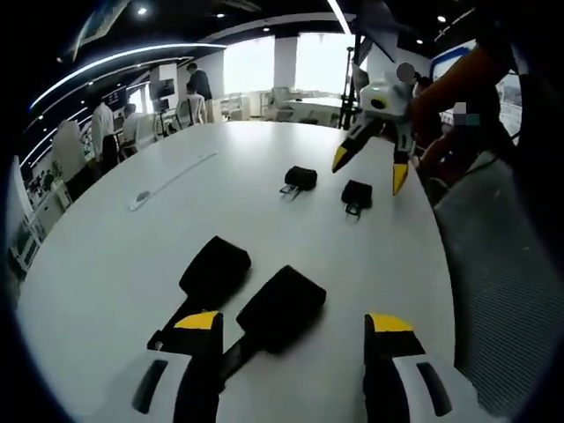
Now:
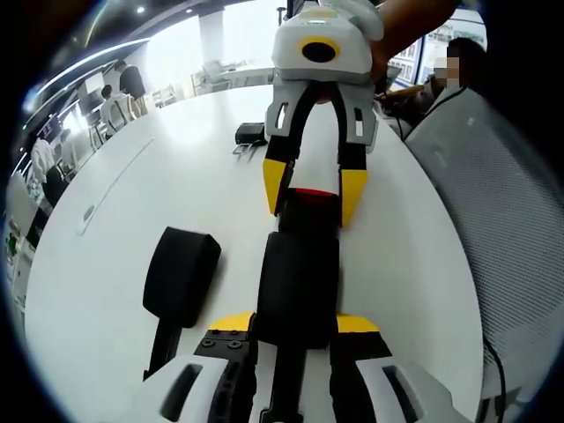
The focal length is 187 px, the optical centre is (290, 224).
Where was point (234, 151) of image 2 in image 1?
[282, 189]
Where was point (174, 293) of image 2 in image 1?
[207, 283]
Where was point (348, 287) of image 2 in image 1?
[336, 319]
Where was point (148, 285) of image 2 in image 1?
[187, 272]
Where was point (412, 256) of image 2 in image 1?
[399, 311]
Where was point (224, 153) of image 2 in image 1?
[273, 188]
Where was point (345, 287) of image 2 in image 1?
[333, 319]
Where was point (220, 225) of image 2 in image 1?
[256, 245]
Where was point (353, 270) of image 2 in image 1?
[345, 308]
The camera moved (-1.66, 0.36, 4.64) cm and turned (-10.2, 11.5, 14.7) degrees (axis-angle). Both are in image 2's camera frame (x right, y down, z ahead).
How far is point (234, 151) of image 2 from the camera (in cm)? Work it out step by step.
Match in image 1: (282, 189)
Lens distortion: too large to triangulate
Estimated depth ≈ 24.3 cm
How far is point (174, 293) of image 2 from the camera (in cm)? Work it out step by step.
Match in image 1: (207, 283)
Lens distortion: too large to triangulate
Estimated depth ≈ 10.4 cm
